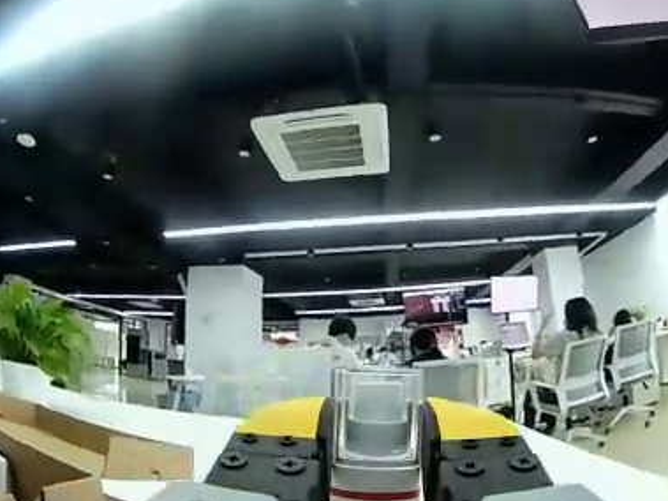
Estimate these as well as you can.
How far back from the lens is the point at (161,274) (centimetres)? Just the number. 516.0
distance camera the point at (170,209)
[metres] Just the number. 3.696
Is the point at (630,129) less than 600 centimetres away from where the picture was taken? yes
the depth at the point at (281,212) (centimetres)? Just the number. 388.6
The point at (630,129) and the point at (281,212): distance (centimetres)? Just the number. 368.2
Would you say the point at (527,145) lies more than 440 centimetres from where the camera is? no
